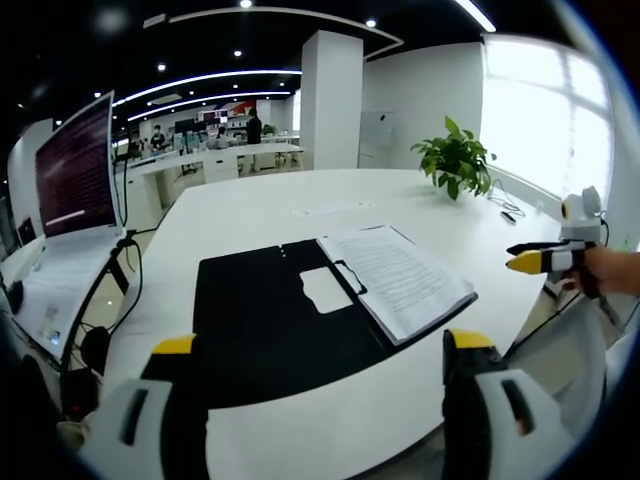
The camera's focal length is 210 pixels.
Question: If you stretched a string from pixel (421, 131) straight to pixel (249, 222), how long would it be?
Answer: 287.7 cm

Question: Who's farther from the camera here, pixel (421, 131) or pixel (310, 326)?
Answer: Pixel (421, 131)

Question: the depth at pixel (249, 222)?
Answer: 56.5 cm

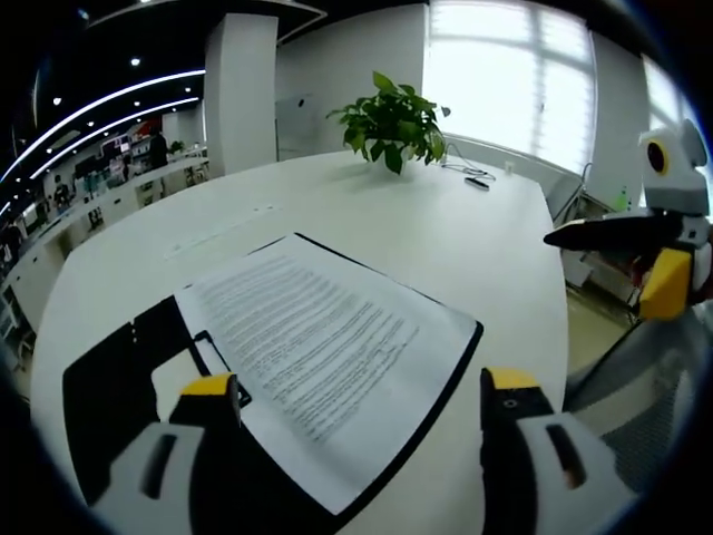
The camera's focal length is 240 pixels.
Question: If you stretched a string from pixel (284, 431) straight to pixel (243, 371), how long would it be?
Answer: 6.4 cm

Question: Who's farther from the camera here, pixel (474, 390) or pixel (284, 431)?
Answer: Pixel (474, 390)

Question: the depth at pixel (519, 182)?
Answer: 105.9 cm

